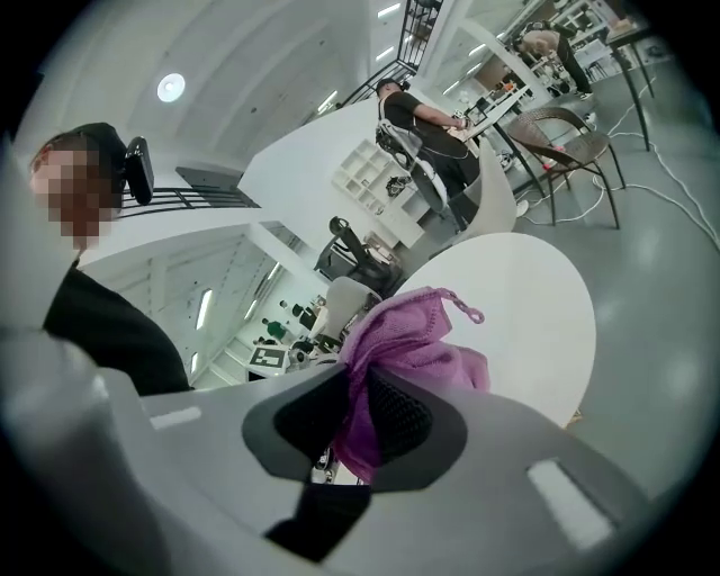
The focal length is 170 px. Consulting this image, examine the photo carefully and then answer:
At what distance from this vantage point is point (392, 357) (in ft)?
0.347

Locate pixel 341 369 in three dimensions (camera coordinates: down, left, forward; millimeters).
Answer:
(52, 11, 97)

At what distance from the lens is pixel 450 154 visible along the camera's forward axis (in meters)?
1.051

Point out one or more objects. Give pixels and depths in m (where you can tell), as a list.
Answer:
- round white table (529,303)
- purple cloth (404,353): 0.107 m

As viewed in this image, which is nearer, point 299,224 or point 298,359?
point 298,359

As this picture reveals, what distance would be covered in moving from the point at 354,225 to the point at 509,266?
11.778 feet

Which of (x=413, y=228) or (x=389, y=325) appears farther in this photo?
(x=413, y=228)

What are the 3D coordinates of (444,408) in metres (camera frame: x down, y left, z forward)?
(0.049, -0.034, 0.054)

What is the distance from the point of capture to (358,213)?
3486 millimetres

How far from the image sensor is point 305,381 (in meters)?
0.077

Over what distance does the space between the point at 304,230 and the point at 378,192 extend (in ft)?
6.159

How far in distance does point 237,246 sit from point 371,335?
430.2 cm

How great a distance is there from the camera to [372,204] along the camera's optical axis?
3.380 meters

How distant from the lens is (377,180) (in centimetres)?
320.5

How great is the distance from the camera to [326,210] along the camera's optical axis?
3564 millimetres

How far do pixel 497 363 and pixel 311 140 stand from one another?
449.1cm

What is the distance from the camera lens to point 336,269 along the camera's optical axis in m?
2.538
